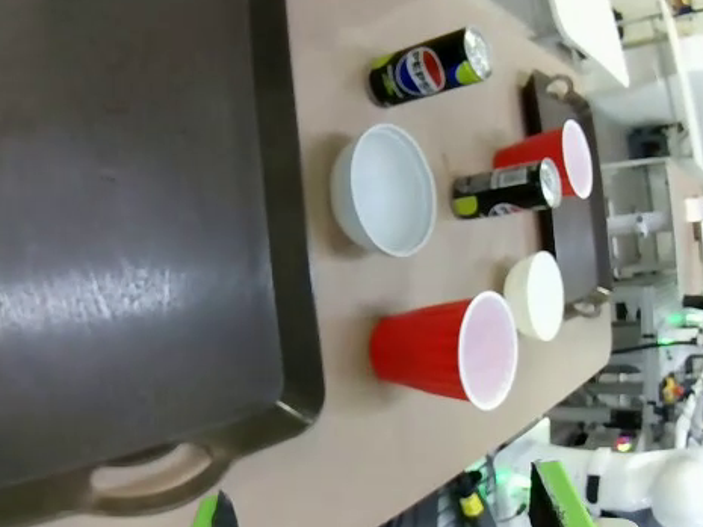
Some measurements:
Input: Between pixel (516, 91) and the dark brown tray at (92, 209), what's closest to the camera?
Output: The dark brown tray at (92, 209)
Input: Quick check: how far is pixel (416, 369) from pixel (446, 455)?
Output: 18.7 cm
